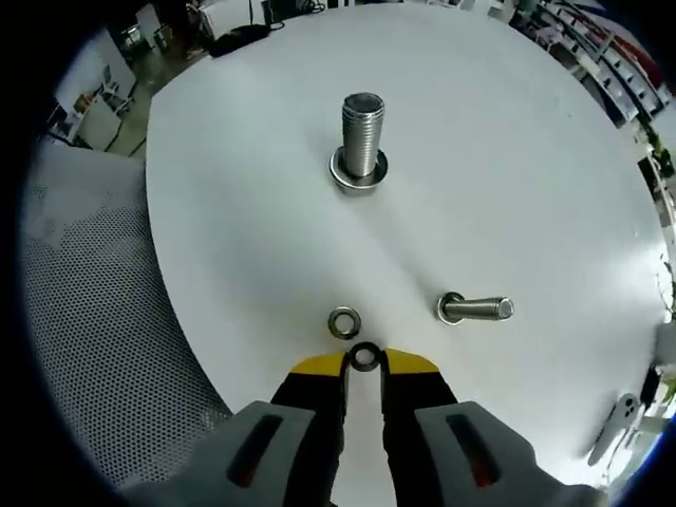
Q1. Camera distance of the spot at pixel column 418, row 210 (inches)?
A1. 5.7 in.

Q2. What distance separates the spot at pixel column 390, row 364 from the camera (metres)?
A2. 0.087 m.

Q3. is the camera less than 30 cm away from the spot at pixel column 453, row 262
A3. Yes.

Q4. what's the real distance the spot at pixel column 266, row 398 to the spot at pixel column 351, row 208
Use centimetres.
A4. 14.0 cm.

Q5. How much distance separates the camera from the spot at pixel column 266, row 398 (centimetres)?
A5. 11.7 cm.

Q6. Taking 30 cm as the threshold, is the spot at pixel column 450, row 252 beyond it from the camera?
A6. No.

